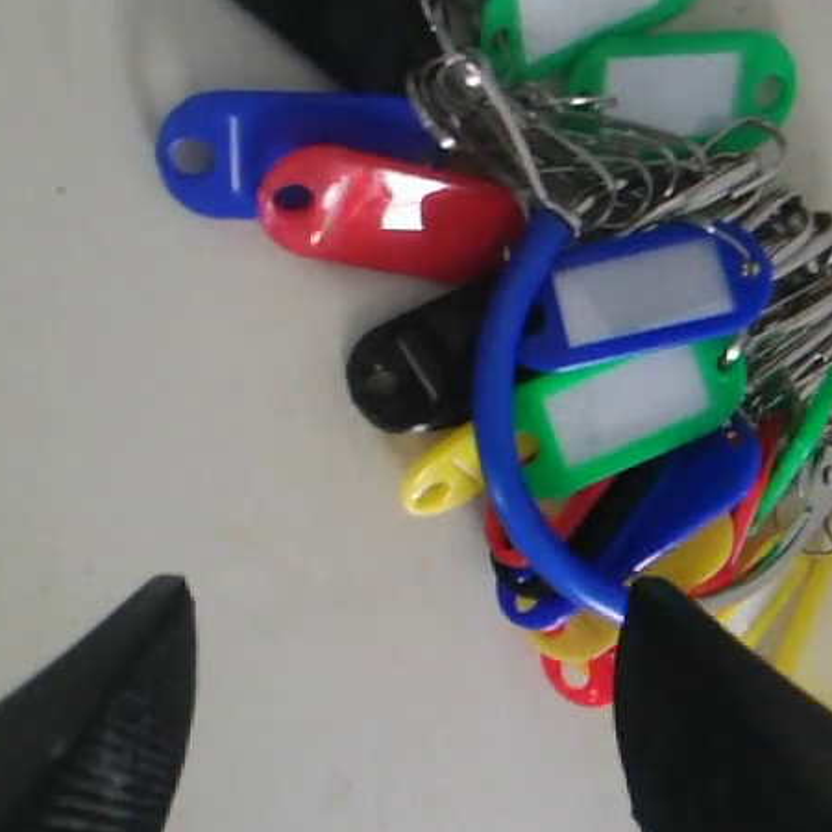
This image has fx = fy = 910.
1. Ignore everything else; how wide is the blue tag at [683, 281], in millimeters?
about 20 millimeters
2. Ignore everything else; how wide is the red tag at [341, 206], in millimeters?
about 20 millimeters
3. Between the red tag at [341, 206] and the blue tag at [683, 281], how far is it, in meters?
about 0.061 meters
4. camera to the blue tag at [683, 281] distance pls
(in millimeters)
about 159 millimeters
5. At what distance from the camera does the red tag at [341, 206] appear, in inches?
about 6.0 inches
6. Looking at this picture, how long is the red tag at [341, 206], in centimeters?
about 4.5 centimeters
